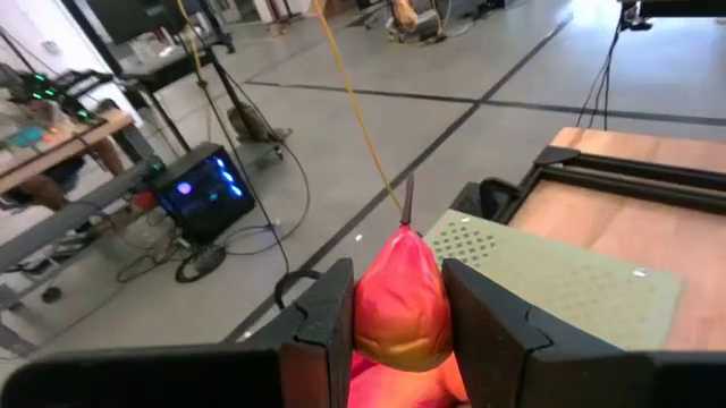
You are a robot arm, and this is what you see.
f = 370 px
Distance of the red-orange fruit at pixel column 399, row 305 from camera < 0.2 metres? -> yes
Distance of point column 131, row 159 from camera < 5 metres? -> yes
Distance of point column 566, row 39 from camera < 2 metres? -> no
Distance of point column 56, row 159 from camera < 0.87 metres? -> no
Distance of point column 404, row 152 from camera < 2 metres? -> no
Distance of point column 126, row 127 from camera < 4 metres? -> yes
